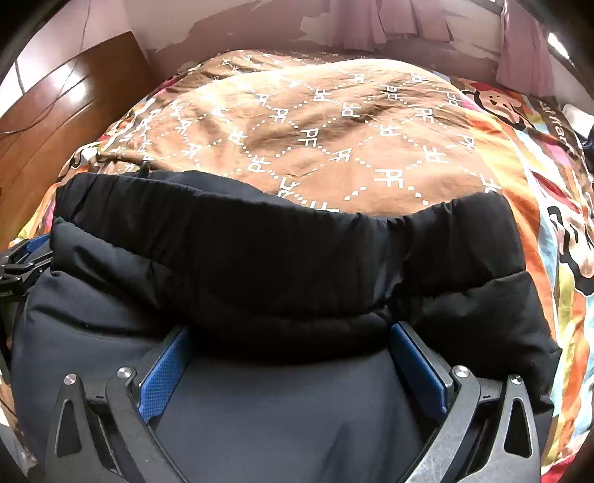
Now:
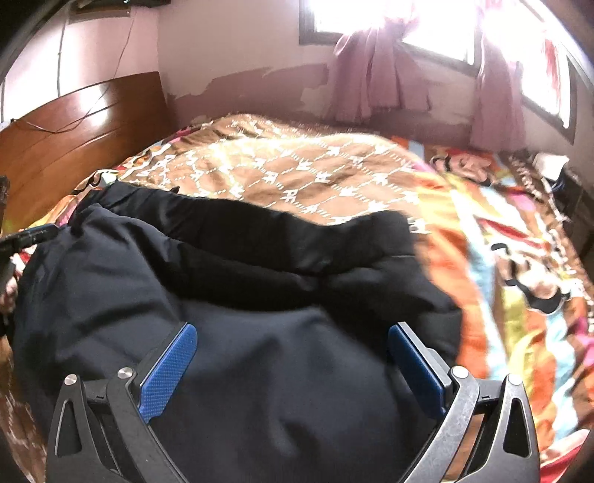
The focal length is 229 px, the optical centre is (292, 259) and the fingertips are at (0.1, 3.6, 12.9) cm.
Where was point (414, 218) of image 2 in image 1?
[486, 177]
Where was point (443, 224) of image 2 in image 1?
[516, 189]
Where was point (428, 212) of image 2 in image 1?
[493, 168]
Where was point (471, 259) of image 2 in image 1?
[542, 237]
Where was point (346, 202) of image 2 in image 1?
[390, 146]
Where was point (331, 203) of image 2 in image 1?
[369, 147]
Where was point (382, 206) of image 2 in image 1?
[437, 155]
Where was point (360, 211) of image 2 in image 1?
[411, 161]
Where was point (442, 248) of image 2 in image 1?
[520, 224]
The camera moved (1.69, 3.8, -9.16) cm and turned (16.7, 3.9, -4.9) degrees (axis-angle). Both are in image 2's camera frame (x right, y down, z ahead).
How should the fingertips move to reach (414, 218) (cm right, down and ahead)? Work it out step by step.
In image 1: (486, 177)
Lens distortion: too large to triangulate
Depth by eye ≈ 27.1 cm
Right of the camera ≈ 16.2 cm
Down from the camera ≈ -5.4 cm
From the fingertips = (right, down, depth) − fingertips = (16.2, -5.4, 27.1) − (0.1, 3.6, 12.9) = (16.1, -9.0, 14.2) cm
Is that point where the fingertips would close? no
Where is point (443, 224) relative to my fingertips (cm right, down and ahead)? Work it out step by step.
In image 1: (516, 189)
Lens distortion: too large to triangulate
Depth by eye ≈ 25.9 cm
Right of the camera ≈ 20.5 cm
Down from the camera ≈ -4.6 cm
From the fingertips = (right, down, depth) − fingertips = (20.5, -4.6, 25.9) − (0.1, 3.6, 12.9) = (20.4, -8.2, 13.0) cm
Is that point where the fingertips would close? no
